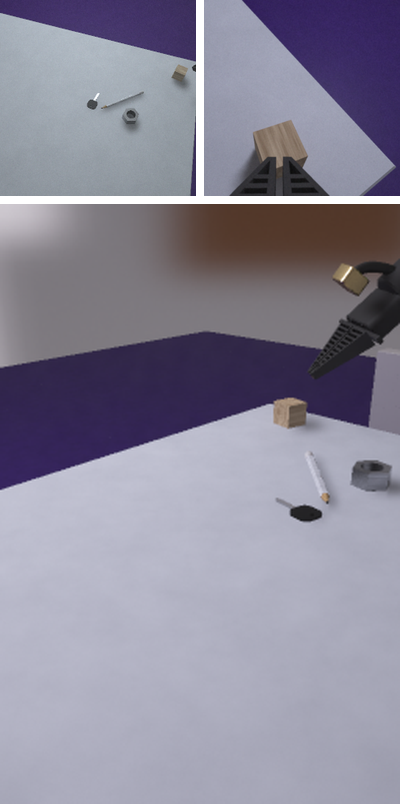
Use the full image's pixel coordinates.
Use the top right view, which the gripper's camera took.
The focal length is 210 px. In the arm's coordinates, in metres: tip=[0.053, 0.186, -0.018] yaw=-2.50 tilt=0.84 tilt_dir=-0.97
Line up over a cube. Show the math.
Cube: at (279, 145)
Spot straight below the gripper: (275, 191)
Error right in the picture ≈ 0.003 m
Error up in the picture ≈ 0.027 m
Picture right, in the arm's axes = (cos(yaw), sin(yaw)) = (cos(-2.50), sin(-2.50)) = (-0.801, -0.598)
Picture up, in the arm's axes = (-sin(yaw), cos(yaw)) = (0.598, -0.801)
Move = error right × picture right + error up × picture up = 0.003 × (-0.801, -0.598) + 0.027 × (0.598, -0.801) = (0.014, -0.023) m
Target = tip + move = (0.053, 0.186) + (0.014, -0.023) = (0.067, 0.163) m
Distance to move = √(0.014² + (-0.023)²) = 0.027 m
Already lined up (within 0.02 m)? 0.027 ≥ 0.02, so no
